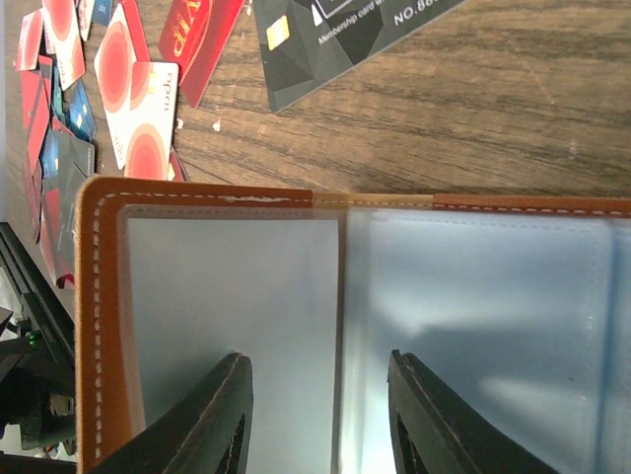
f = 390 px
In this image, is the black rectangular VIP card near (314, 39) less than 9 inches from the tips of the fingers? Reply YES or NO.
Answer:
YES.
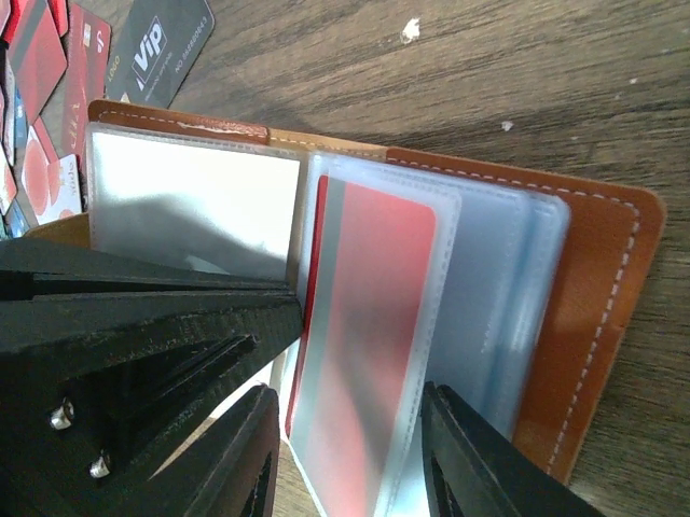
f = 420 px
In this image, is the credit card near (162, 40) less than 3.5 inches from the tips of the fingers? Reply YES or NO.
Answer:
NO.
